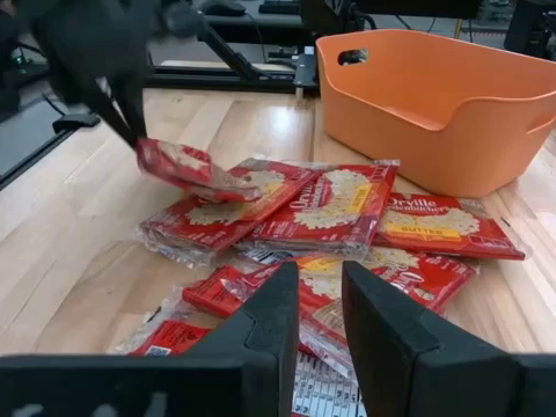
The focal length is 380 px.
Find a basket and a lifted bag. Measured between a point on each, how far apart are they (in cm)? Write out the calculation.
Basket: at (447, 93), depth ≈ 52.8 cm
Lifted bag: at (189, 168), depth ≈ 31.0 cm
Difference across the image ≈ 33.4 cm
Depth difference = 52.8 - 31.0 = 21.8 cm
Straight-line distance = sqrt(difference across the image^2 + depth difference^2) = sqrt(33.4^2 + 21.8^2) = 39.9 cm
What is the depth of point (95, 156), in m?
0.461
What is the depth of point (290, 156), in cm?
47.5
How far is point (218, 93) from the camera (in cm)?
65.3
